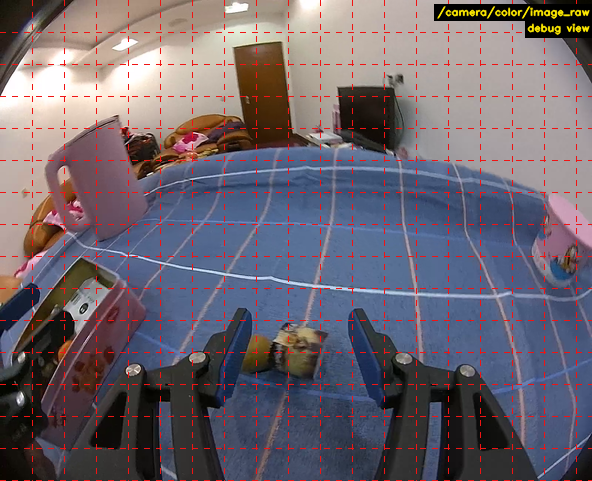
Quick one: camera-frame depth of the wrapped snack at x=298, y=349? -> Approximately 122 millimetres.
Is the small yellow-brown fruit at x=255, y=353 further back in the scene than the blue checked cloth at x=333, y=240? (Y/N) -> N
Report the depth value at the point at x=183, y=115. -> Somewhere near 3109 millimetres.
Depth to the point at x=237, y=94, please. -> Approximately 3204 millimetres.
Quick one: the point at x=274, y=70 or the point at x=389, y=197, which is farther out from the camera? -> It would be the point at x=274, y=70.
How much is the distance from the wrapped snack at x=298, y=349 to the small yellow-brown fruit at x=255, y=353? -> Roughly 29 millimetres.
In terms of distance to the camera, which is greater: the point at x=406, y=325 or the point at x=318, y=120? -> The point at x=318, y=120, by depth.
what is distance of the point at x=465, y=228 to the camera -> Roughly 233 millimetres from the viewpoint.
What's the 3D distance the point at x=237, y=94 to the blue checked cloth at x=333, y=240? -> I'd say 4255 millimetres.
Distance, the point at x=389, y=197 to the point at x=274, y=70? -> Around 4349 millimetres.
